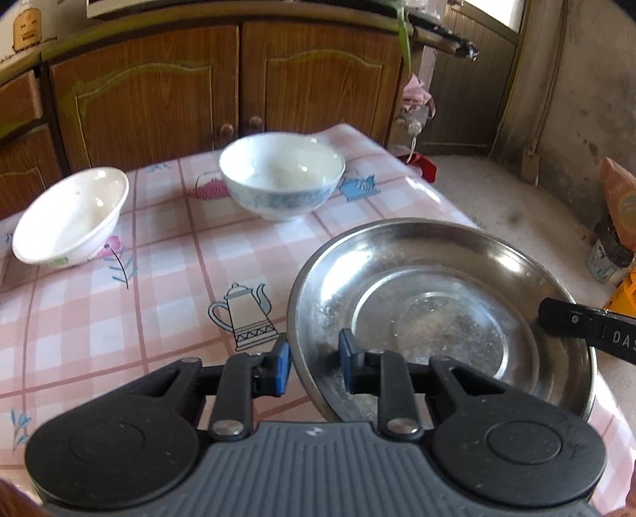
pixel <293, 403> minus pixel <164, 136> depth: -11.7 inches
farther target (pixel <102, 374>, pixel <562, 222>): Pixel <562, 222>
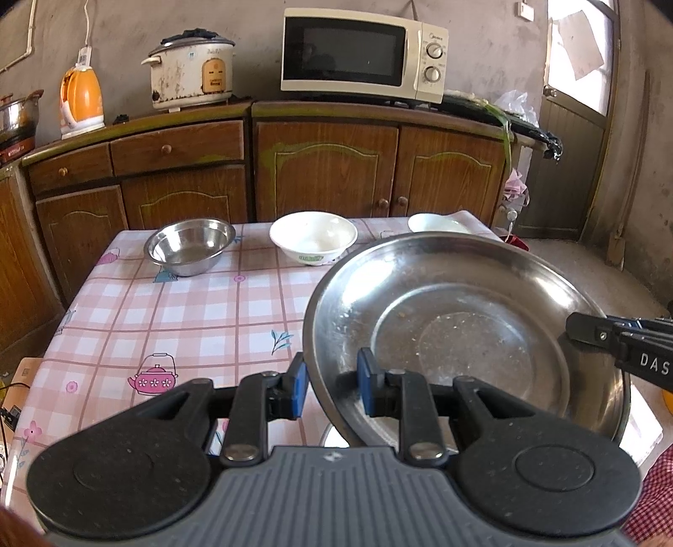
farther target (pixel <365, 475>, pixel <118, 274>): Pixel <118, 274>
